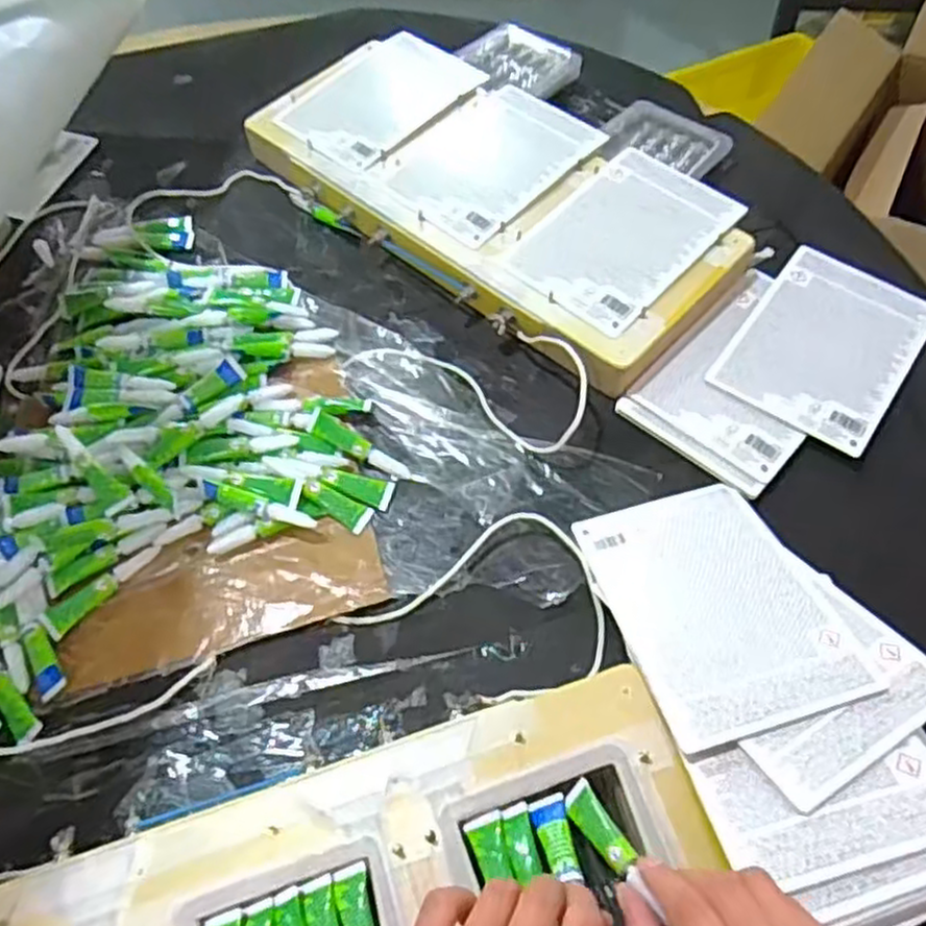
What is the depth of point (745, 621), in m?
0.461
